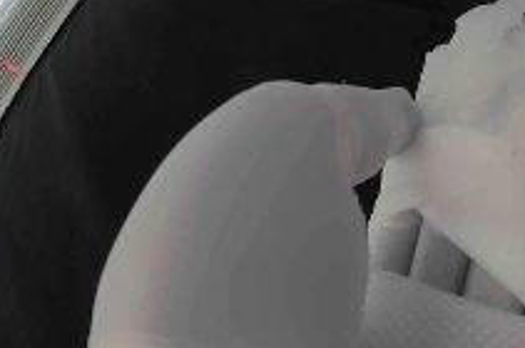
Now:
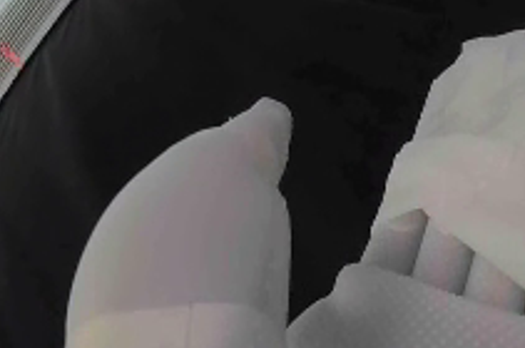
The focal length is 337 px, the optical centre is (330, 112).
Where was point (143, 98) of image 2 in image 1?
[145, 106]
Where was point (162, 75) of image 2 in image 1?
[165, 83]
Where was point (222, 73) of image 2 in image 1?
[225, 78]
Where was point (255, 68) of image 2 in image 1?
[258, 71]
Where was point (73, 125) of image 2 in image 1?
[76, 136]
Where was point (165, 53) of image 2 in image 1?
[167, 60]
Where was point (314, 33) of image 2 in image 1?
[318, 34]
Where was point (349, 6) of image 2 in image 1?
[353, 5]
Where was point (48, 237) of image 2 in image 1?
[54, 250]
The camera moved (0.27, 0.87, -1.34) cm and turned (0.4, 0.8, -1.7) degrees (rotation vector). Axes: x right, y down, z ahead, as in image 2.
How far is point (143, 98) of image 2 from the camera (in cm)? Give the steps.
Match in image 1: (145, 106)
Lens distortion: too large to triangulate
Depth ≈ 76.0 cm
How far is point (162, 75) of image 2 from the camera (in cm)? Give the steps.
Match in image 1: (165, 83)
Lens distortion: too large to triangulate
Depth ≈ 78.4 cm
